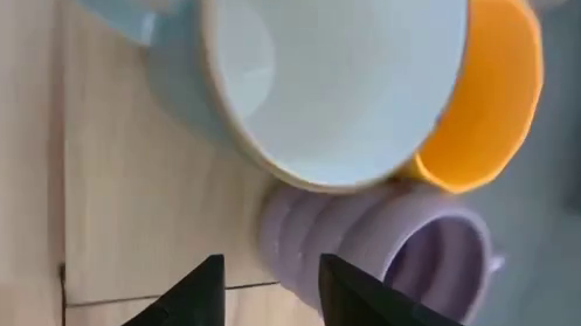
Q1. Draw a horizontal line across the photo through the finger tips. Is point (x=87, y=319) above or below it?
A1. below

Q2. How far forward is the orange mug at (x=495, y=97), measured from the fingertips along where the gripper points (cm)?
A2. ~10.6 cm

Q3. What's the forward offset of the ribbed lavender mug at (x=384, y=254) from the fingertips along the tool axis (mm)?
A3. ~52 mm

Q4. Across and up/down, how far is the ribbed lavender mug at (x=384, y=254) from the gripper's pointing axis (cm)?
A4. 5.2 cm to the right and 2.3 cm down

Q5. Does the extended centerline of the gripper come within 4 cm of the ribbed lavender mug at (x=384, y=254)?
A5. no

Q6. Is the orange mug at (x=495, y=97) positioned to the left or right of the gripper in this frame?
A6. right

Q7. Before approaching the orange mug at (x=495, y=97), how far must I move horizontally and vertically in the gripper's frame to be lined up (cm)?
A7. 12.0 cm to the right and 3.9 cm up

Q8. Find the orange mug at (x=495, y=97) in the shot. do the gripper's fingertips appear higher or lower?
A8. lower

